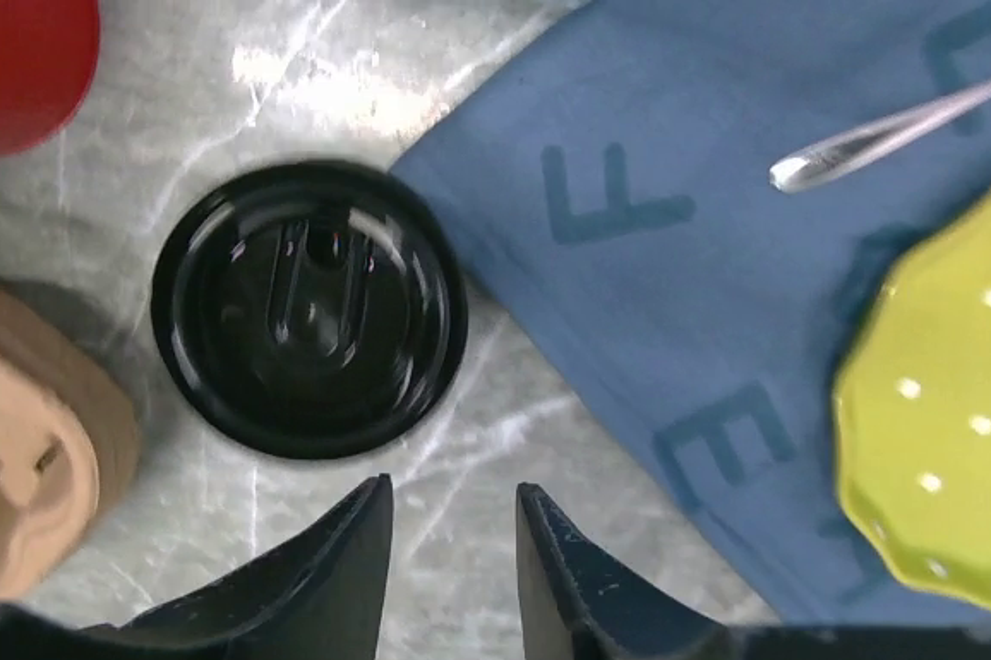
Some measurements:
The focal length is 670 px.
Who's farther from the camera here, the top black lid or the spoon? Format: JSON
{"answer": "spoon"}
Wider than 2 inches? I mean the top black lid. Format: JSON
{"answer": true}
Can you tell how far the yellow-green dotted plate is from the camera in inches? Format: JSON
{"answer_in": 11.0}
